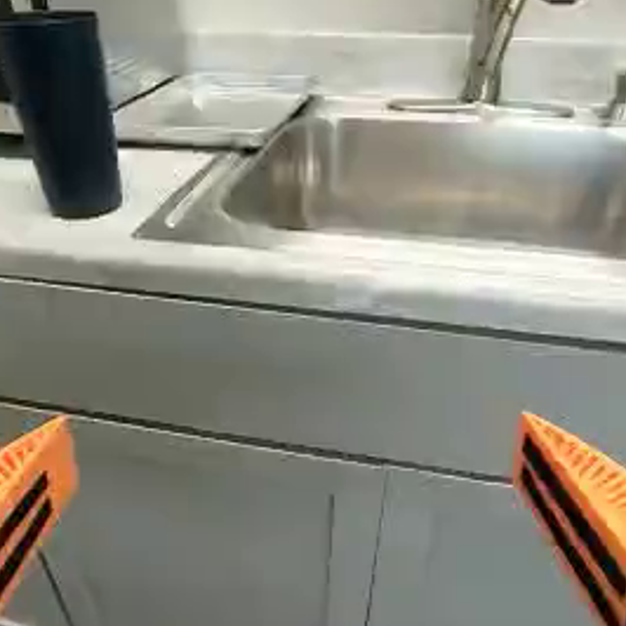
Q: Would someone who claims the dark tumbler lies left of the image centre be mistaken?
A: no
Q: Which vertical line of a 3x3 composition grid lies closer to the dark tumbler: left or right?
A: left
